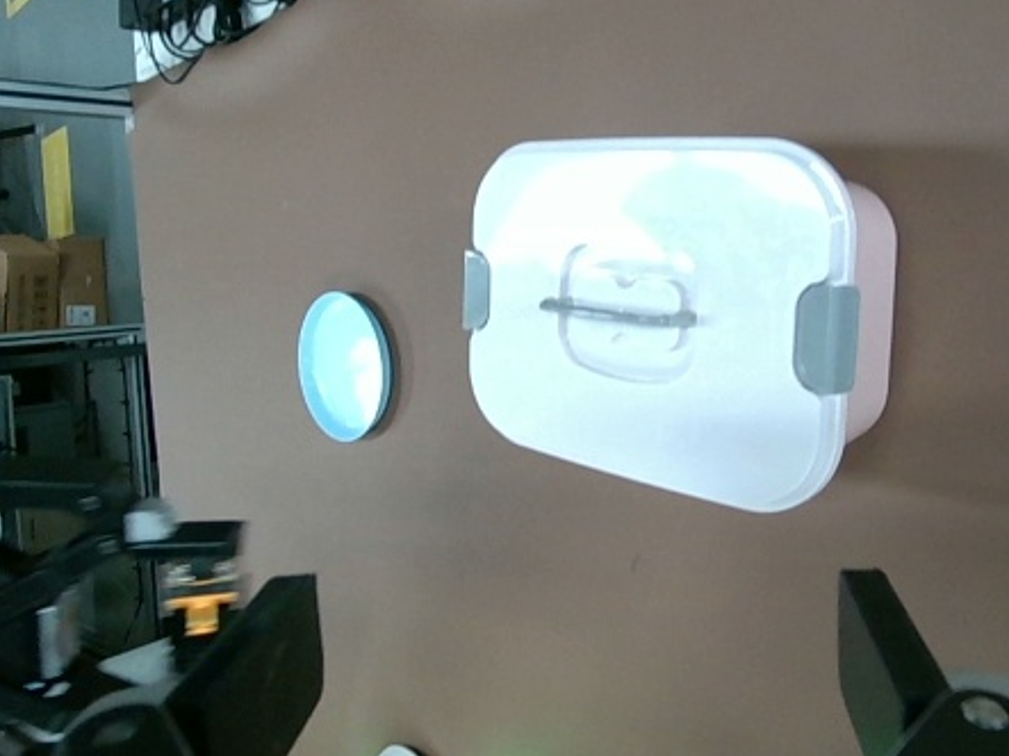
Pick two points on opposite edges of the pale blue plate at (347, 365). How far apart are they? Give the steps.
Real span ≈ 18.5 cm
Opposite edges: (346, 294), (346, 440)
Span in pixels = 440 - 294 = 146 px
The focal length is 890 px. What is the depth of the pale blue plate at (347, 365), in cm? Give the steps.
Distance = focal length · real span / span in pixels = 890 · 18.5 / 146 = 112.8 cm
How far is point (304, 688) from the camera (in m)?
0.143
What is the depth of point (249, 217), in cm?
125.6
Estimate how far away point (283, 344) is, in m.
1.213
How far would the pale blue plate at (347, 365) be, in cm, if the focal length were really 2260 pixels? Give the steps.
Distance = focal length · real span / span in pixels = 2260 · 18.5 / 146 = 286.4 cm
